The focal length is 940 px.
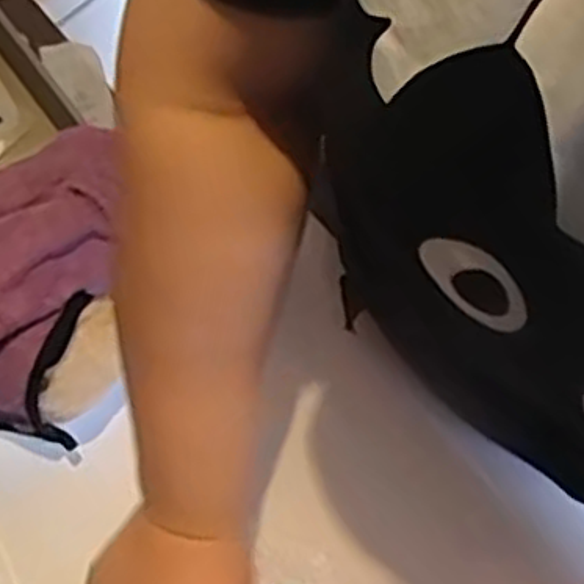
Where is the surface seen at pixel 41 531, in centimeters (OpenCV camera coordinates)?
(-15.6, 14.8, 59.3)

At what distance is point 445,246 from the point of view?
278mm

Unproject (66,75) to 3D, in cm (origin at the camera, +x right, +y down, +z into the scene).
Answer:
(-18.6, -17.9, 77.1)

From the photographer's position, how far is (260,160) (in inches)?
14.21

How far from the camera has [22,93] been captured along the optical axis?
69.6cm

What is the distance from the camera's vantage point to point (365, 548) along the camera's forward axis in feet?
1.884

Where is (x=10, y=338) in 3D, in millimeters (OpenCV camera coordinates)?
(-154, 25, 516)

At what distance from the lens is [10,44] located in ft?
2.398

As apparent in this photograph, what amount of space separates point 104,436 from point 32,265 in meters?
0.149

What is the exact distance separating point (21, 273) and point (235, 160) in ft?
0.681

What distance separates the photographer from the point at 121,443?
626 millimetres

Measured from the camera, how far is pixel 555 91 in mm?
221

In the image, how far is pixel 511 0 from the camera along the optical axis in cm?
21.8

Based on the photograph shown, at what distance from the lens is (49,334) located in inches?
20.63
